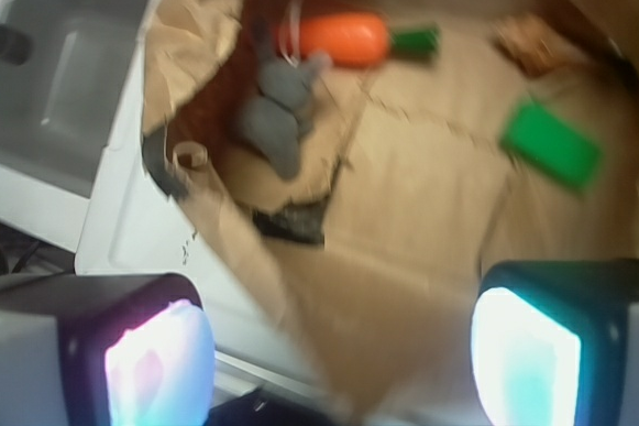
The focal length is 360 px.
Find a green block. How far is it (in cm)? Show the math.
Location: (538, 135)
Edges: (511, 120), (595, 170)
Size in pixels = sqrt((595 - 511)^2 + (170 - 120)^2) = 98 px
Physical size ≈ 6.2 cm
Distance from the camera = focal length * physical size / size in pixels = 360 * 6.2 / 98 = 22.8 cm
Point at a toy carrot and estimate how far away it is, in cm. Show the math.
Location: (357, 39)
Edges: (276, 40), (438, 40)
Size in pixels = 438 - 276 = 162 px
Physical size ≈ 10.4 cm
Distance from the camera = focal length * physical size / size in pixels = 360 * 10.4 / 162 = 23.1 cm
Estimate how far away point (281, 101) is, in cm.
21.6
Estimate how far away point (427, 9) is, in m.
0.247
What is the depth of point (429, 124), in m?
0.243
